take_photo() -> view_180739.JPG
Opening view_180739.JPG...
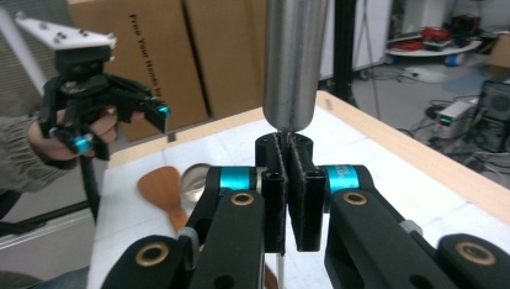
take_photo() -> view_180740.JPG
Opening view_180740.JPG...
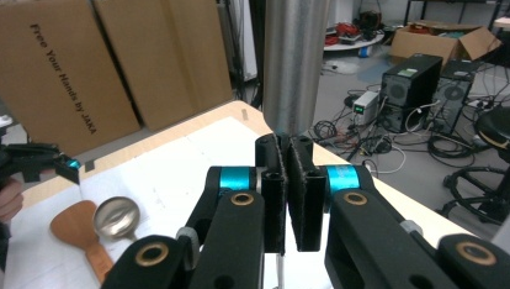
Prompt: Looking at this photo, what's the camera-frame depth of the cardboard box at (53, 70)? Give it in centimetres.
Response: 158.6 cm

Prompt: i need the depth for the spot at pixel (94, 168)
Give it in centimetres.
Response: 63.2 cm

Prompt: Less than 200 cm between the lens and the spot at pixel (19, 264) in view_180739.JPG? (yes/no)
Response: yes

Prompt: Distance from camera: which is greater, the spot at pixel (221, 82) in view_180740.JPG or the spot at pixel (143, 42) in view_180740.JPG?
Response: the spot at pixel (221, 82) in view_180740.JPG

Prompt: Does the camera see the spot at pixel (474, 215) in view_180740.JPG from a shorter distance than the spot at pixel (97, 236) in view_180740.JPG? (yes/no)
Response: no

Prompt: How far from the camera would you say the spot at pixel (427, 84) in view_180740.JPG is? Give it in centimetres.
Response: 157.1 cm

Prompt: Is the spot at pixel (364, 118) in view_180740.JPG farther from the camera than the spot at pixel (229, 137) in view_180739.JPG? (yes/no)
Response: yes

